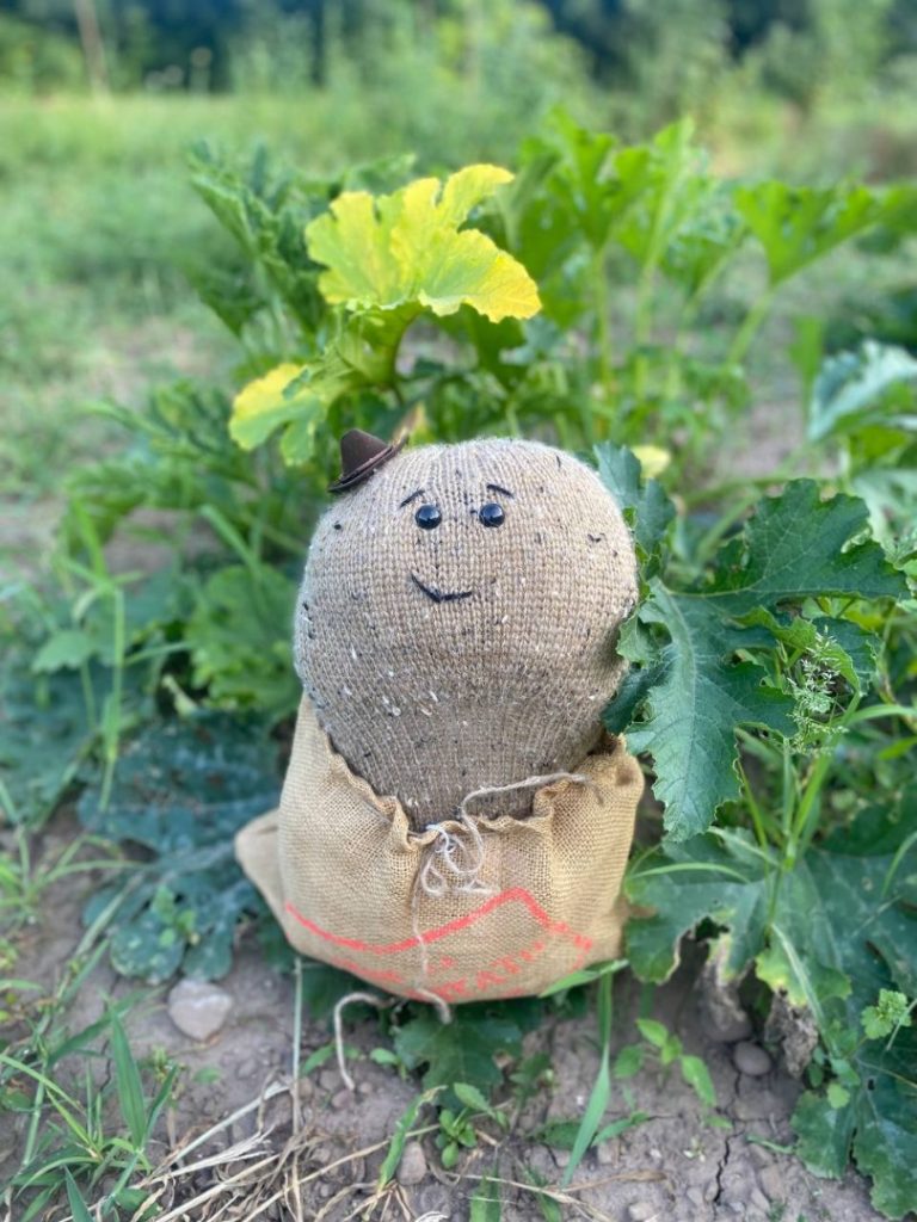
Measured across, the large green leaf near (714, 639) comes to 7.4 in.
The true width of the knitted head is 6.9 in.
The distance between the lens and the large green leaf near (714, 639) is 34.1 in.
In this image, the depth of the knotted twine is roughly 34.1 in.
